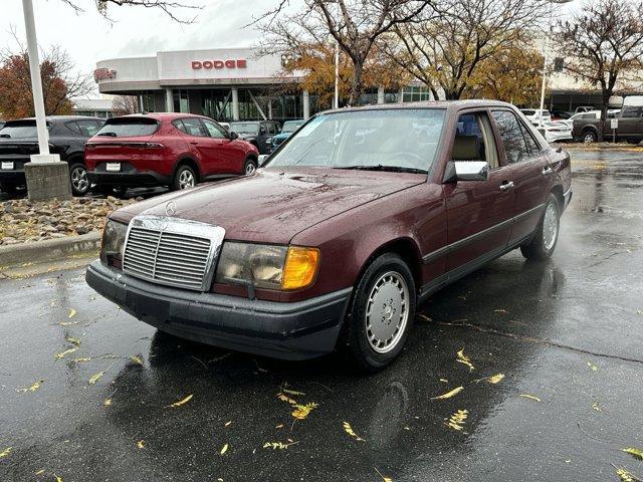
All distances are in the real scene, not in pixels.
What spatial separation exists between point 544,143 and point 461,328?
2721 millimetres

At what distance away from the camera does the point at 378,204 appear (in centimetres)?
320

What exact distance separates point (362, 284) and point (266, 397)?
32.8 inches

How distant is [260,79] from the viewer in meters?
47.1

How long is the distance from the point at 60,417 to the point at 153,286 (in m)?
0.83

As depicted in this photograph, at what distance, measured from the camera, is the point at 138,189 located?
12.1 m

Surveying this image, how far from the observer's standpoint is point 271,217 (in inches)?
117

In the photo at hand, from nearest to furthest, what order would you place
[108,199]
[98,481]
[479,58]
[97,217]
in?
[98,481], [97,217], [108,199], [479,58]

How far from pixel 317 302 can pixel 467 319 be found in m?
1.82

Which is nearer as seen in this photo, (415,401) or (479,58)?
(415,401)

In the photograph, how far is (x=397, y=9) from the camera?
1417cm

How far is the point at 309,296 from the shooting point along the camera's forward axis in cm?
277

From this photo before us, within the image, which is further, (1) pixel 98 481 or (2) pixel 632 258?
(2) pixel 632 258

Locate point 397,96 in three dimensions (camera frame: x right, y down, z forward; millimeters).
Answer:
(6697, -12728, 47500)

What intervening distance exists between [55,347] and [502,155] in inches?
150

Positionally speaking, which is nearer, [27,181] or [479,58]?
[27,181]

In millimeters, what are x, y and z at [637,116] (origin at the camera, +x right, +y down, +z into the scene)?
(14774, -5802, 25156)

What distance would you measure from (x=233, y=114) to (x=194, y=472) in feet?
164

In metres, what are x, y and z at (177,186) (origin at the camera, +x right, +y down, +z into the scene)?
(-2.64, -1.00, 9.85)

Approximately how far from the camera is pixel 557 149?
242 inches

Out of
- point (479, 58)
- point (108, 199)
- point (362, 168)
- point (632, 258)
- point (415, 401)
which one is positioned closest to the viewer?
point (415, 401)

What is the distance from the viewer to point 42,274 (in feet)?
18.3

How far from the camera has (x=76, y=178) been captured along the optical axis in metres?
10.9
